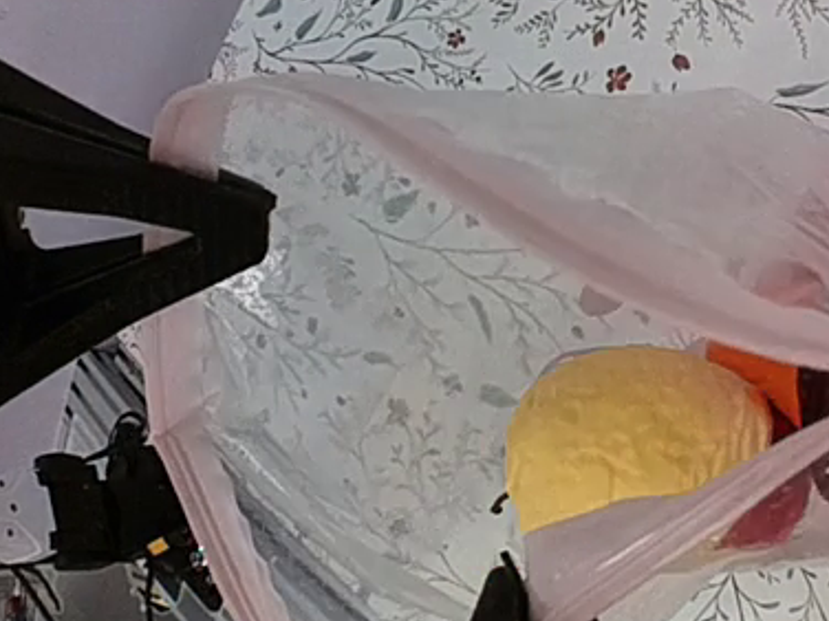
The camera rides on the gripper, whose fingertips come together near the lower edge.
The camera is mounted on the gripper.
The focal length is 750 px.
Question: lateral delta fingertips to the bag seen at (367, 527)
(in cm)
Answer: left 10.4cm

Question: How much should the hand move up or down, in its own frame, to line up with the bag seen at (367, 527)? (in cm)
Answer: down 30.1cm

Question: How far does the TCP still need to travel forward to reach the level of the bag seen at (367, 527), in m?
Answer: 0.267m

